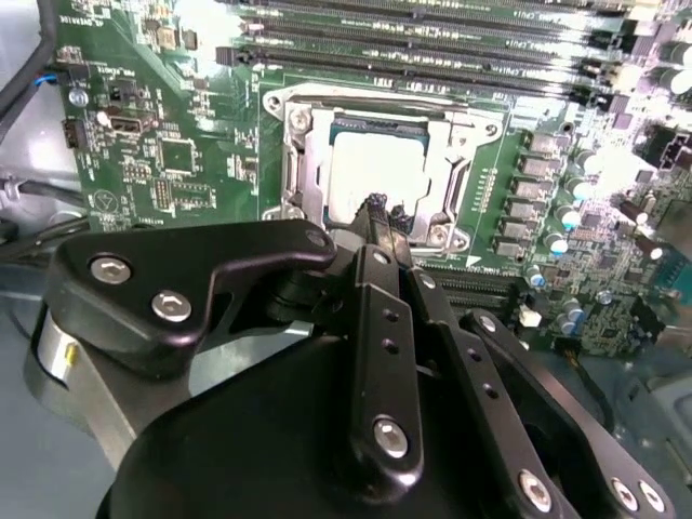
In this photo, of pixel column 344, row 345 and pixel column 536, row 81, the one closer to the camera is pixel column 344, row 345.
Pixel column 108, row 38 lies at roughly 176mm from the camera.
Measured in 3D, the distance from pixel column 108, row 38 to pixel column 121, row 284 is 154mm.
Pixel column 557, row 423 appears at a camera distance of 92mm.
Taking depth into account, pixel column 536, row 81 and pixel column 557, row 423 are 136mm apart.
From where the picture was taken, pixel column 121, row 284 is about 71mm away.
